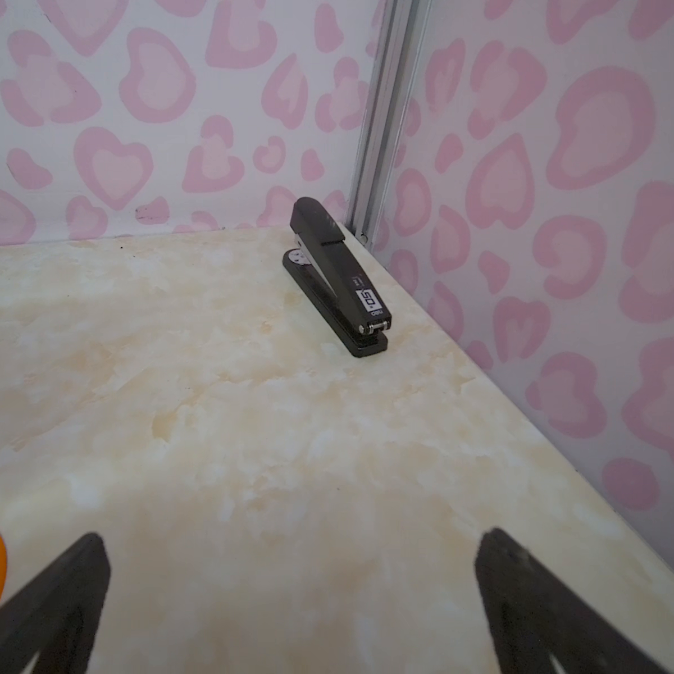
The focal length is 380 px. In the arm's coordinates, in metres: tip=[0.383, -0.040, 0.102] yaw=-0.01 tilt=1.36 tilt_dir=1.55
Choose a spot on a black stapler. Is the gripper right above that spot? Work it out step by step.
Black stapler: pixel (342, 279)
Spot straight below the gripper: (268, 665)
Gap right in the image ≈ 0.049 m
Gap up in the image ≈ 0.217 m
Image right, in the arm's axes = (cos(yaw), sin(yaw)) = (cos(-0.01), sin(-0.01)) = (1.000, -0.010)
Image up, in the arm's axes = (-sin(yaw), cos(yaw)) = (0.010, 1.000)
Move = gap right * image right + gap up * image up = 0.049 * (1.000, -0.010) + 0.217 * (0.010, 1.000) = (0.051, 0.217) m
Goal = tip + move = (0.383, -0.040) + (0.051, 0.217) = (0.434, 0.177) m
Distance to move = sqrt(0.051^2 + 0.217^2) = 0.223 m
Lined up (within 0.02 m)? 0.223 >= 0.02, so no
